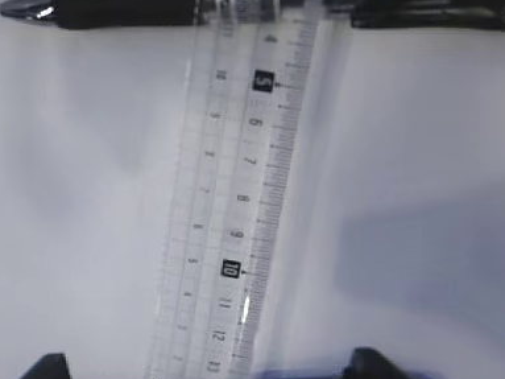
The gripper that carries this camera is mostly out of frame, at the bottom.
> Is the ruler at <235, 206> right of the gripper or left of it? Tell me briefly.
The ruler at <235, 206>? right.
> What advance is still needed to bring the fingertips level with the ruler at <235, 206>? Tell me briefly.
Close to 2.6 inches.
